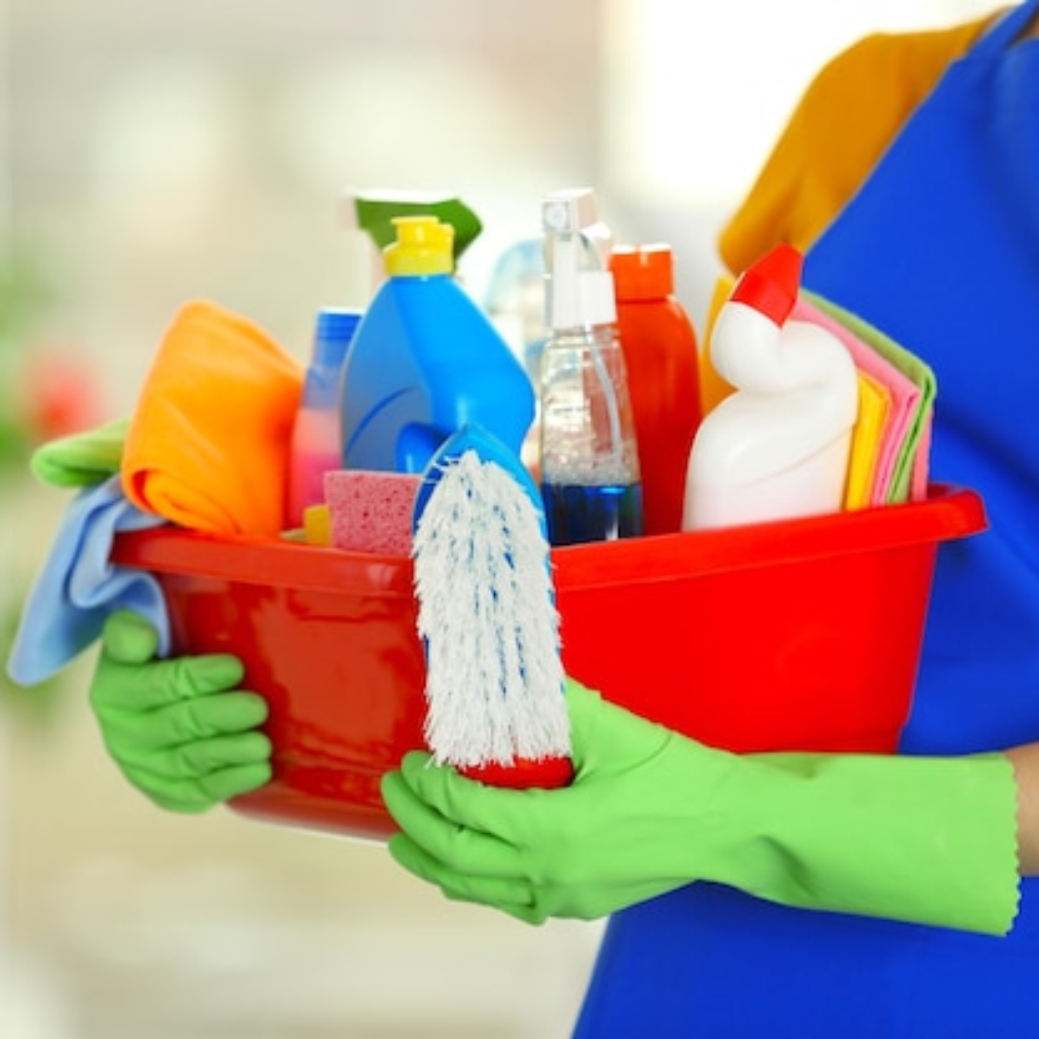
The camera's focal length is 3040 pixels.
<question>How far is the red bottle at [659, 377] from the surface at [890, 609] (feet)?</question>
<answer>0.6 feet</answer>
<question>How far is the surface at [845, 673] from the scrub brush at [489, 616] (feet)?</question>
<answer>0.8 feet</answer>
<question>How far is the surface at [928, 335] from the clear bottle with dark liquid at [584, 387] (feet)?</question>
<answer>0.8 feet</answer>
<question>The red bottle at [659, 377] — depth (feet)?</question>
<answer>5.1 feet</answer>
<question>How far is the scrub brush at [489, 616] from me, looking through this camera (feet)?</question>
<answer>4.4 feet</answer>
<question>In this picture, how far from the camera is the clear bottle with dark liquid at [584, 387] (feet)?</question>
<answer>4.9 feet</answer>
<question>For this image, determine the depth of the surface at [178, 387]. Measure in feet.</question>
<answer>5.1 feet</answer>
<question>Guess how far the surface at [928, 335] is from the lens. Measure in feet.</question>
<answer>5.3 feet</answer>
